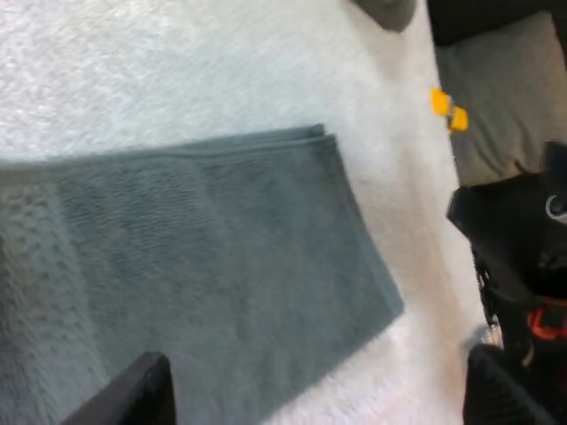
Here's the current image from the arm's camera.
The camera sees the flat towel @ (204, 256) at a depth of 26.0 cm.
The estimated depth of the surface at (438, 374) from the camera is 46.6 cm.
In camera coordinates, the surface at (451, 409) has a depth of 47.6 cm.
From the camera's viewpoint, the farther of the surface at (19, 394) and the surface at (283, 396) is the surface at (283, 396).
